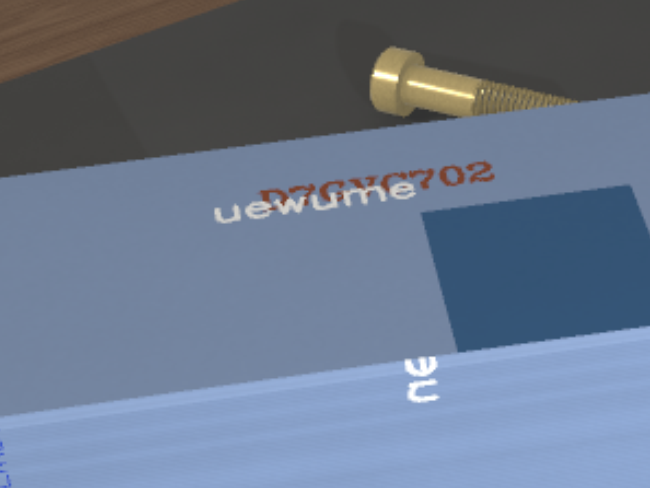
Q1. Give an estimate of the distance between the spot at pixel (368, 436) and the bolt at (445, 90). Measure in metres. Leave out the unit.
A1. 0.345

Q2. Estimate, in the real 3D scene, the distance from the spot at pixel (99, 156) to the spot at pixel (12, 276). Measure in metres. Leave out the unit.
A2. 0.339

Q3. So how far is the spot at pixel (224, 114) from the spot at pixel (97, 187)? Measure in metres. Leave out the unit.
A3. 0.338

Q4. From where the camera is, is the spot at pixel (12, 276) the more distant one compared to the spot at pixel (202, 36)? Yes or no?
A4. No

Q5. Tell me if the spot at pixel (99, 156) is farther away than the spot at pixel (368, 436). Yes or no?
A5. Yes

Q6. Depth to the bolt at (445, 90), please. Measure in metres. Leave out the unit.
A6. 0.551

Q7. depth of the spot at pixel (222, 314)
Measure in metres. Leave out the unit.
A7. 0.215

